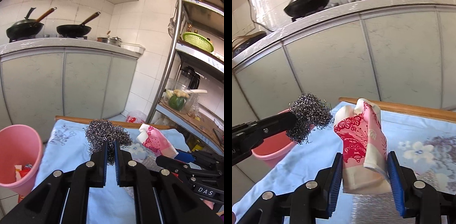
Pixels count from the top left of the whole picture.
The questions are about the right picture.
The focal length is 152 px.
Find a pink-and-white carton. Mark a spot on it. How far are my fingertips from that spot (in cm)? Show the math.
Where the fingertips would meet: at (366, 158), depth ≈ 12.9 cm
Pink-and-white carton: at (362, 142), depth ≈ 12.4 cm
Ahead = object depth − fingertip depth = 12.4 − 12.9 = -0.5 cm
Right of the fingertips ≈ -0.3 cm
Down from the fingertips ≈ -1.6 cm
Total distance = √(ahead² + right² + down²) = √((-0.5)² + (-0.3)² + (-1.6)²) = 1.7 cm
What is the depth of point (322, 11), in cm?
52.8
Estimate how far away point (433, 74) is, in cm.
78.2
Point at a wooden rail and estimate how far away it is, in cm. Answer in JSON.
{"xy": [438, 111], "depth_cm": 30.7}
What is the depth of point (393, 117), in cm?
33.6
